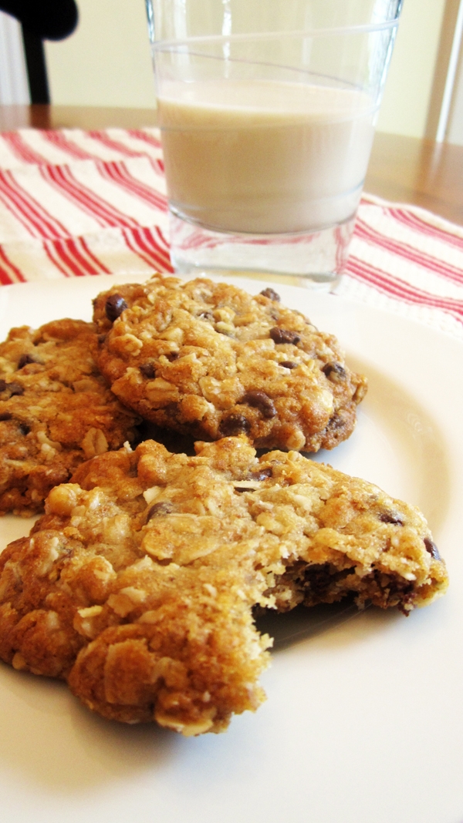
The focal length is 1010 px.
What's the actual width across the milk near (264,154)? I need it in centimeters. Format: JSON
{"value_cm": 6.8}
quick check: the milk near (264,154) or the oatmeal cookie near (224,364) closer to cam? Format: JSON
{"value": "oatmeal cookie"}
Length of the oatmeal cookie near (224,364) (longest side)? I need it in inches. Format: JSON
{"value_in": 2.9}
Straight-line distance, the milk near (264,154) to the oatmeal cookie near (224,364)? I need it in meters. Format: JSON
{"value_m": 0.095}
